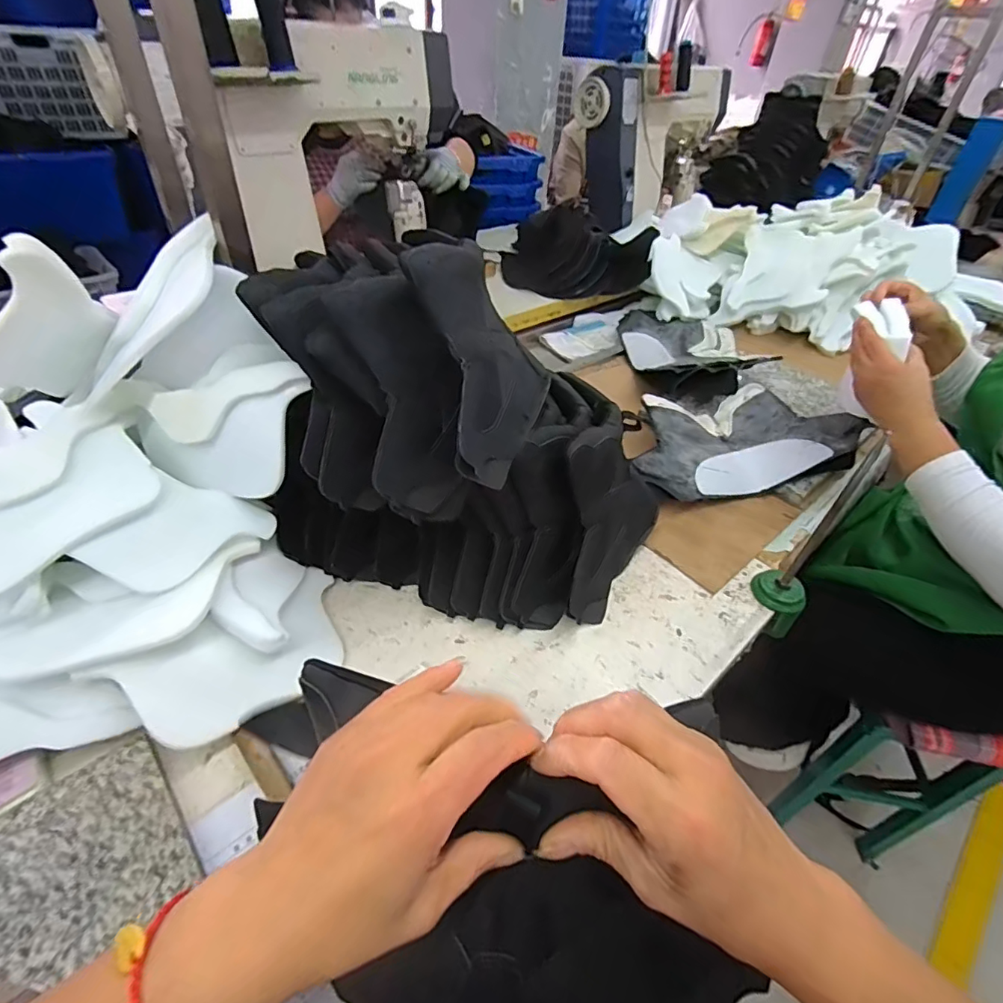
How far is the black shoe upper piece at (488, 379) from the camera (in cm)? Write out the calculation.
Endpoints: (432, 241), (500, 488)
Real size ≈ 24.5 cm
Apparent size = √((500 − 432)² + (488 − 241)²) = 256 px
Focal length ≈ 520 px
Distance = focal length × real size / apparent size = 520 × 24.5 / 256 = 49.8 cm
